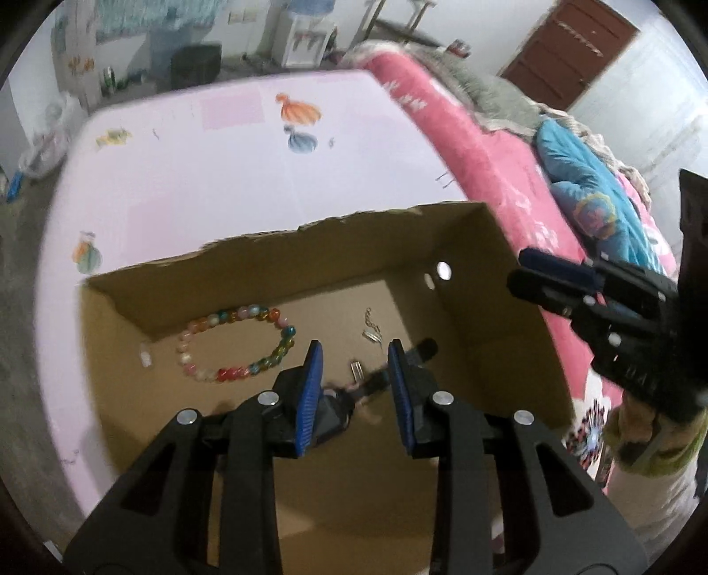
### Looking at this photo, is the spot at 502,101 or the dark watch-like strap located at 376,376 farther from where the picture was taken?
The spot at 502,101

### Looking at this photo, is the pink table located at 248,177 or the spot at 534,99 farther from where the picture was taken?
The spot at 534,99

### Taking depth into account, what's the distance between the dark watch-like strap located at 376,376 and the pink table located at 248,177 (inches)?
9.9 in

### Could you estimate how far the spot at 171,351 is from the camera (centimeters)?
18.5 cm

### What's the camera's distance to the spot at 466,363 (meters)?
0.267 m

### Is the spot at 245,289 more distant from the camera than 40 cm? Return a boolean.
False

